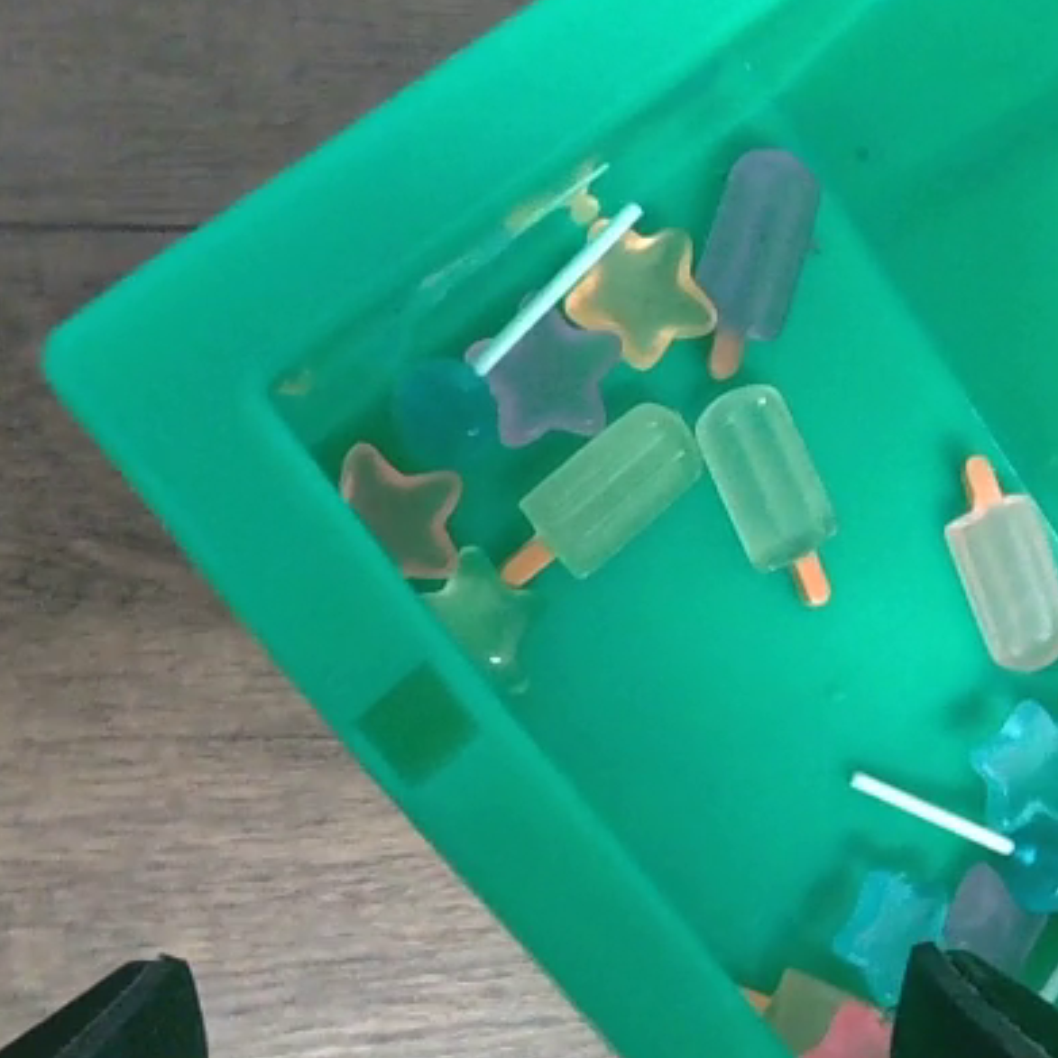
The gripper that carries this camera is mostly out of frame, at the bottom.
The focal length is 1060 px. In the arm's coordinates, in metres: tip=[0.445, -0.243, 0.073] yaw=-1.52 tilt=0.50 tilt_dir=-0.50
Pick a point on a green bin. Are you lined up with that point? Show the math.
Green bin: at (277, 583)
Where the gripper would land: (433, 865)
Offset right in the image ≈ -0.024 m
Offset up in the image ≈ 0.039 m
Image right, in the arm's axes = (cos(yaw), sin(yaw)) = (cos(-1.52), sin(-1.52)) = (0.051, -0.999)
Image up, in the arm's axes = (-sin(yaw), cos(yaw)) = (0.999, 0.051)
Move = offset right × image right + offset up × image up = -0.024 × (0.051, -0.999) + 0.039 × (0.999, 0.051) = (0.038, 0.026) m
Target = tip + move = (0.445, -0.243) + (0.038, 0.026) = (0.483, -0.217) m
Distance to move = √(0.038² + 0.026²) = 0.046 m
Lined up (within 0.02 m)? 0.046 ≥ 0.02, so no
